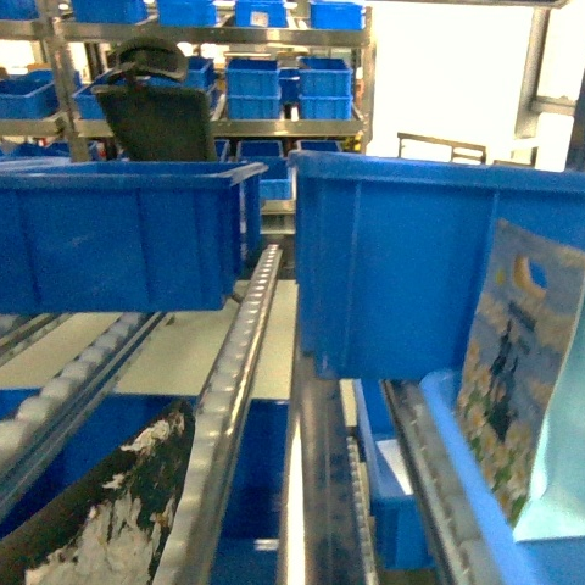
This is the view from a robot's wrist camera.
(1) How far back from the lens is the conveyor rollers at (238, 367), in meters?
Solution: Approximately 0.49 m
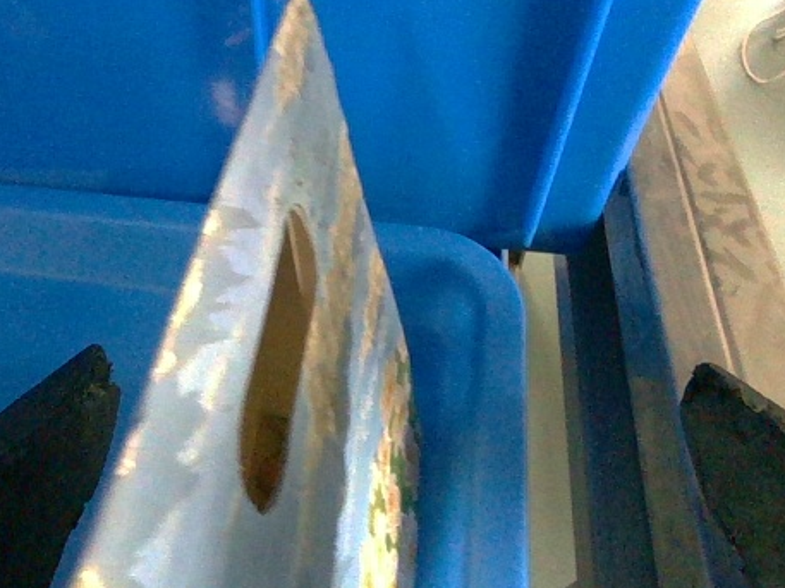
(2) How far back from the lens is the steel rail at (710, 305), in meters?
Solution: Approximately 0.23 m
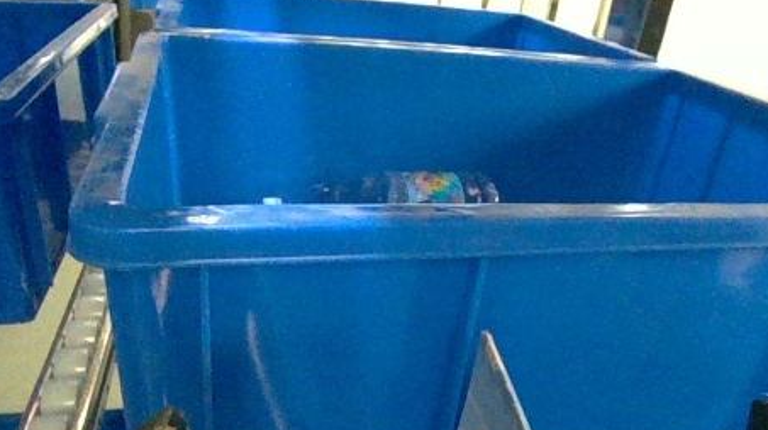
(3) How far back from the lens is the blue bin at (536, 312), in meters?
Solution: Approximately 0.28 m
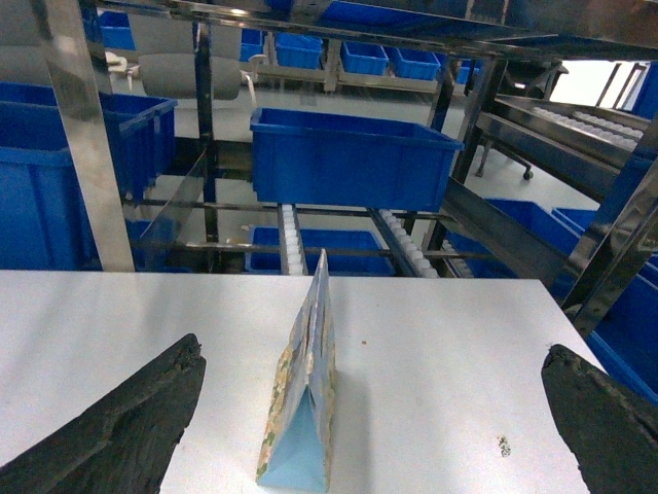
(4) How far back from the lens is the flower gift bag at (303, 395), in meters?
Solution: Approximately 0.24 m
